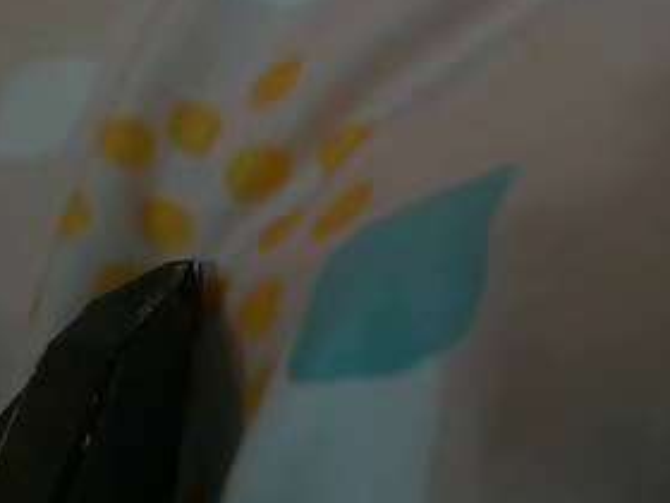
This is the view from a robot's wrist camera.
Question: Which is further off, point (628,405) or the patterned cloth at (362,34)?
Answer: patterned cloth at (362,34)

Question: Report the depth value at point (221,291). Report lengths in centimeters. Digits only.
Answer: 10.4

Question: In the actual world, the patterned cloth at (362,34) is how far from point (34,231) (centimeters)? Digits only.
Answer: 4.4

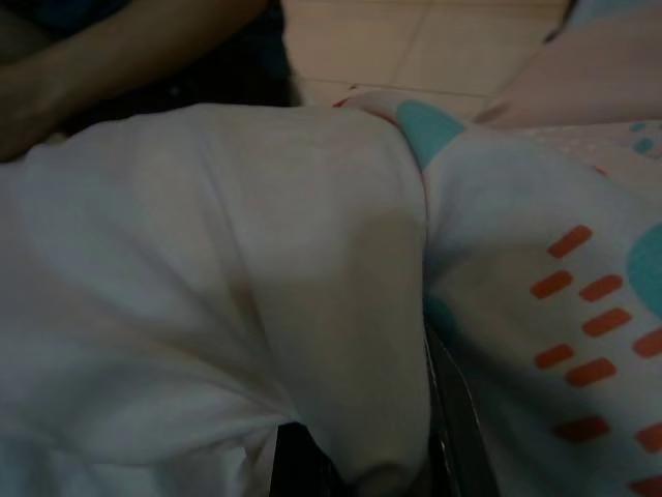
Question: Which is further off, point (194,331) or point (35,119)?
Answer: point (35,119)

Question: Report the depth value at the pillow at (309,312). Report lengths in centimeters. Digits only.
Answer: 6.3

Question: In the actual world, point (194,331) is how far from point (258,377) (centimeters)? Digits only.
Answer: 1.3

